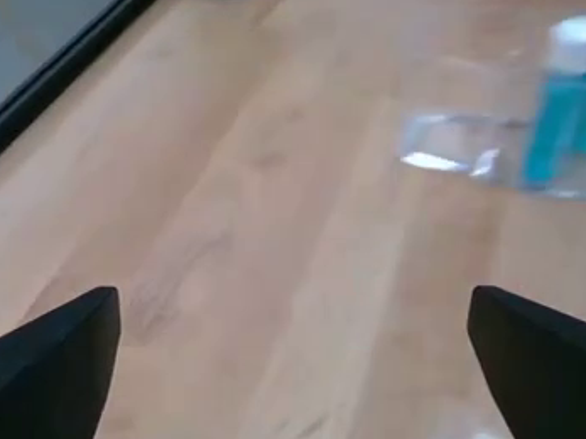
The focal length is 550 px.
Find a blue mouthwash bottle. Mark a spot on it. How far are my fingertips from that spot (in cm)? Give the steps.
Where the fingertips would meet: at (293, 305), depth: about 11.0 cm
Blue mouthwash bottle: at (578, 34), depth: about 26.4 cm
Ahead = object depth - fingertip depth = 26.4 - 11.0 = 15.4 cm
Right of the fingertips: about 15.3 cm
Down from the fingertips: about -10.5 cm
Straight-line distance = sqrt(ahead^2 + right^2 + down^2) = sqrt(15.4^2 + 15.3^2 + (-10.5)^2) = 24.1 cm
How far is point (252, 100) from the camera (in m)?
0.414
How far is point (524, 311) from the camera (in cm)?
9.1
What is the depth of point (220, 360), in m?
0.272
